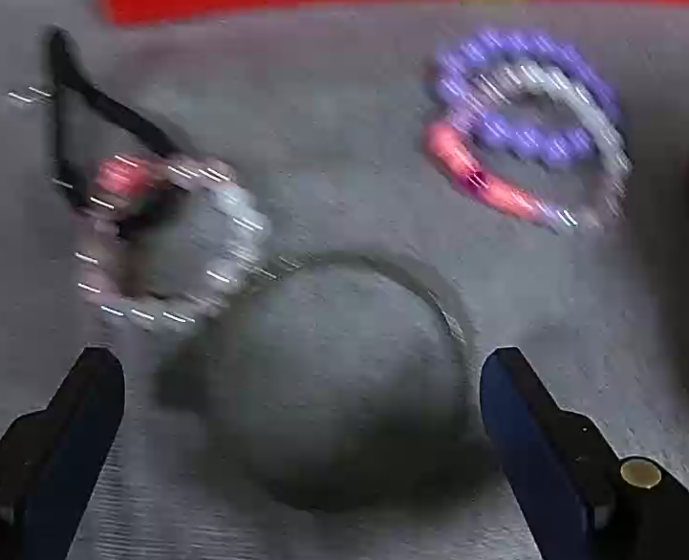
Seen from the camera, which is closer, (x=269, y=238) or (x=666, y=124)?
(x=269, y=238)

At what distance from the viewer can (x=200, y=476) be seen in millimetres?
128

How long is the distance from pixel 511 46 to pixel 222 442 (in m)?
0.146

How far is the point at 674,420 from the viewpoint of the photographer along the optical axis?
138 mm

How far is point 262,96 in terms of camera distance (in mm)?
166

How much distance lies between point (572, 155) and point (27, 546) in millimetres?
162

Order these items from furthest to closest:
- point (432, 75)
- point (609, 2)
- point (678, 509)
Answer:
point (609, 2) > point (432, 75) > point (678, 509)

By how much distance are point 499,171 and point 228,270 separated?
0.259 feet

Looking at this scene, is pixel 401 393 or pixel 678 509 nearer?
pixel 678 509

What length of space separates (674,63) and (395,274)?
143 mm

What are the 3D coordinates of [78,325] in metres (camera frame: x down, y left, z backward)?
(0.013, 0.066, -0.135)

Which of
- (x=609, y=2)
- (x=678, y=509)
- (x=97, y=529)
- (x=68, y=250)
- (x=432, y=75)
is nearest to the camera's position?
(x=678, y=509)

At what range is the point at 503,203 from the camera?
0.152 m

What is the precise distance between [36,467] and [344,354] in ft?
0.263

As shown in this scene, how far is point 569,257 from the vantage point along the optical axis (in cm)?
15.2

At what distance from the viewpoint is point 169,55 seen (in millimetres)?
170

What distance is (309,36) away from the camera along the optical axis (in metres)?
0.177

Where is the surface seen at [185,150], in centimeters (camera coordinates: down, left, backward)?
(-3.6, 4.4, -15.6)

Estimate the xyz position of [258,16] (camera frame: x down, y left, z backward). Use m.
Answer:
(-0.087, 0.028, -0.179)

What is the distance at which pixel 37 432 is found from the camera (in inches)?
3.17

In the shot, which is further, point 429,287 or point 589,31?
point 589,31

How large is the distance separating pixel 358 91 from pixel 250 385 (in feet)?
0.300

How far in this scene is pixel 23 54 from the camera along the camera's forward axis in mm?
168
